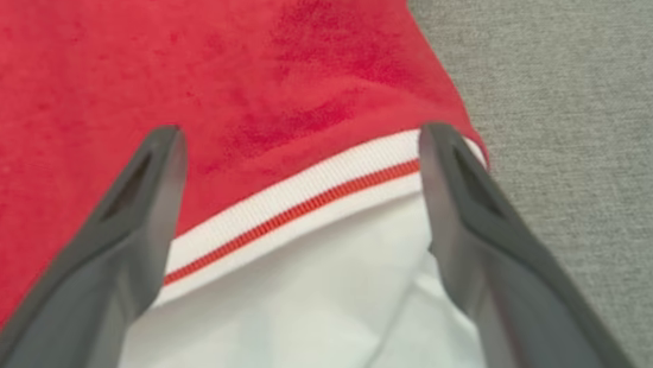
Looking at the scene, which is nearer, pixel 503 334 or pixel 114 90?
pixel 503 334

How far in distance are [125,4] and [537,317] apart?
0.448ft

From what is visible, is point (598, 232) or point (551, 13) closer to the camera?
point (598, 232)

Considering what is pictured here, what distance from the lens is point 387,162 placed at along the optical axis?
0.134 meters

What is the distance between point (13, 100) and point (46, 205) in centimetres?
3.5

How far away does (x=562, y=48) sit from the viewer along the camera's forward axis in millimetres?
200

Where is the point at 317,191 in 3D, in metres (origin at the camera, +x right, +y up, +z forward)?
(-0.002, -0.002, 0.132)

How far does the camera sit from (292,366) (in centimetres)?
13.0

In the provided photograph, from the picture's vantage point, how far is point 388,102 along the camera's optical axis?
0.148 metres

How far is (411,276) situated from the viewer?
0.134 m

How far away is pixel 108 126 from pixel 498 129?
0.374 feet

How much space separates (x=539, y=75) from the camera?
0.194 metres

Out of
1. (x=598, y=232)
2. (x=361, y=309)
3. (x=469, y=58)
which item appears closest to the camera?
(x=361, y=309)

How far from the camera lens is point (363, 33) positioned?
155mm

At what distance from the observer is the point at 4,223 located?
0.485 feet

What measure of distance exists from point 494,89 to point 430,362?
0.094m

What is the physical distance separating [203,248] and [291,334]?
26 mm

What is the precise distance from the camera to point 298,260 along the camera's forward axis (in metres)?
0.134

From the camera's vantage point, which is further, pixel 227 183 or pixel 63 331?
pixel 227 183

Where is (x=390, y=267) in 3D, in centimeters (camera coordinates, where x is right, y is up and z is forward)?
(1.3, -1.8, 13.2)

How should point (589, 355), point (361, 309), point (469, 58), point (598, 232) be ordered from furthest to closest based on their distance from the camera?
point (469, 58)
point (598, 232)
point (361, 309)
point (589, 355)

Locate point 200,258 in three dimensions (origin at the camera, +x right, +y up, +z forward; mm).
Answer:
(-28, -16, 130)

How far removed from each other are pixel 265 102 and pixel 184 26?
0.122ft
